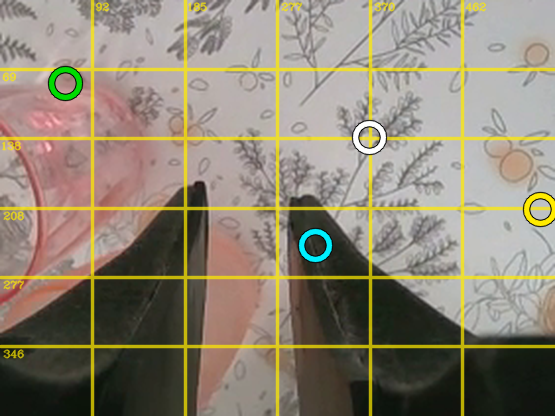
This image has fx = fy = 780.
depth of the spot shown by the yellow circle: 29.7 centimeters.
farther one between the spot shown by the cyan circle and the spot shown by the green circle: The spot shown by the green circle.
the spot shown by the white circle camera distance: 31.3 centimeters.
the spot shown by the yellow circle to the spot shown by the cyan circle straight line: 20.3 centimeters.
